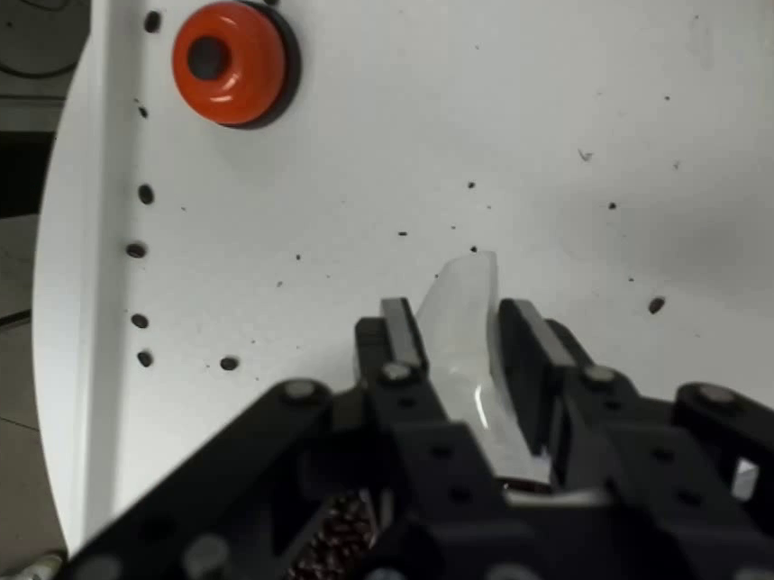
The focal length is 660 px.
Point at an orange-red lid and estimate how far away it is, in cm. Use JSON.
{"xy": [226, 49], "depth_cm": 34.6}
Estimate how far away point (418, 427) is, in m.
0.10
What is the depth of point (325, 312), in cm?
39.8
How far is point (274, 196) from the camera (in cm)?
39.5
